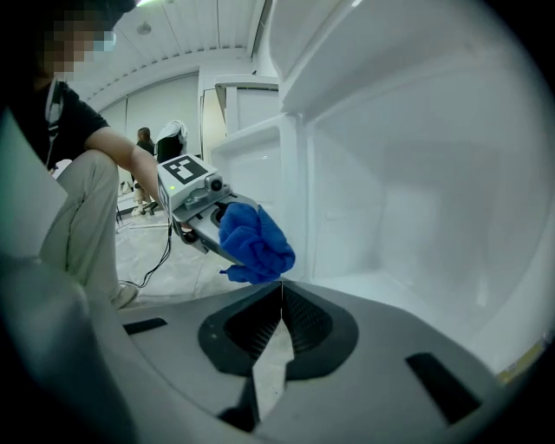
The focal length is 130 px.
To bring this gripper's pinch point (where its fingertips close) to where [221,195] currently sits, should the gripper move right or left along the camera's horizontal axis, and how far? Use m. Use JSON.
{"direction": "left", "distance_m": 0.083}

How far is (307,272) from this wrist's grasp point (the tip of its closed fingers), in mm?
183

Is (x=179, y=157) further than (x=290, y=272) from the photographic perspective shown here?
No

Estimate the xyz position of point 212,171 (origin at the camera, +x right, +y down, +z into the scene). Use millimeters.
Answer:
(-105, -76, 187)

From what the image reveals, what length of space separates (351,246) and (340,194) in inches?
4.52

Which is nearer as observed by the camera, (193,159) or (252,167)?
(193,159)

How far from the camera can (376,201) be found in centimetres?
22.7

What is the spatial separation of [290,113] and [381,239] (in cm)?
30.6

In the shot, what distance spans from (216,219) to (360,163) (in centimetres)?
25.3

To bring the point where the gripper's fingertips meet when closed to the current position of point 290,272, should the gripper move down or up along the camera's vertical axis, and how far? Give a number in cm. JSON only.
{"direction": "down", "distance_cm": 7.1}

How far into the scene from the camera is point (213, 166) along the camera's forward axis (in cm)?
33.9

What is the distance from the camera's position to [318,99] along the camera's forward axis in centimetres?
12.5

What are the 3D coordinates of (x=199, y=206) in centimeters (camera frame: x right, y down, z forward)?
(-11.4, -1.8, 17.0)

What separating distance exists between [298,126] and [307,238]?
0.644 ft

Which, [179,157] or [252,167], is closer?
[179,157]

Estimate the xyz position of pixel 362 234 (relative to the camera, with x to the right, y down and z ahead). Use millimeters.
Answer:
(174, 32, 246)

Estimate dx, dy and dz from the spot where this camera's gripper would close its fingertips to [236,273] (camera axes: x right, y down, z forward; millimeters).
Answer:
(-46, 15, 45)

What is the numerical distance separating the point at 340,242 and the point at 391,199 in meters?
0.138

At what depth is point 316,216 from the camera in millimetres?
223

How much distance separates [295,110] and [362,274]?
13.71 inches

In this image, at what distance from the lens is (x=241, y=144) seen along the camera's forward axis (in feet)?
0.914

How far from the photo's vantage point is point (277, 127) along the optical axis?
0.203m

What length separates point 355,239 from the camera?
24.8 centimetres

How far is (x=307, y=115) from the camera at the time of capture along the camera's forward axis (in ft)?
0.556

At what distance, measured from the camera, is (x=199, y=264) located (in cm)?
44.1
